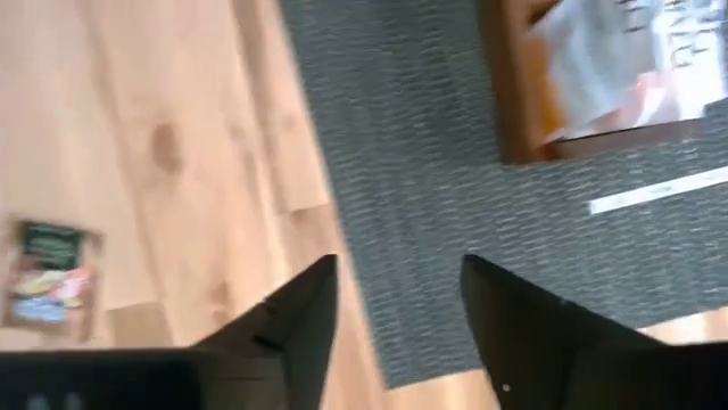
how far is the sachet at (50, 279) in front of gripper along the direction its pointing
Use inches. About 4.6 in, forward only.
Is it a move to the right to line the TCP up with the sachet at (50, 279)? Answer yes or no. no
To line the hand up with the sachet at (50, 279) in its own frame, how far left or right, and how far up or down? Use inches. Go 8.9 in to the left and 3.1 in down.
